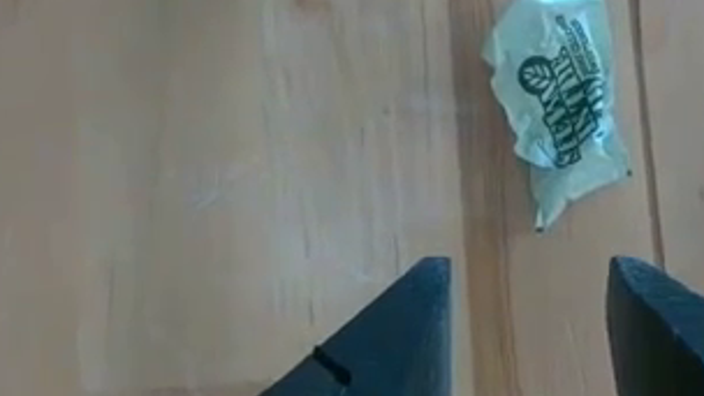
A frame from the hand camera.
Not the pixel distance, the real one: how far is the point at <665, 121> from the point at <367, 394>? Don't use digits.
Five inches.
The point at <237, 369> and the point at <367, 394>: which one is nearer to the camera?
The point at <367, 394>.
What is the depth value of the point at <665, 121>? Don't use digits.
Seven inches.
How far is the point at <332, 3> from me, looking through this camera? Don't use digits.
Seven inches.
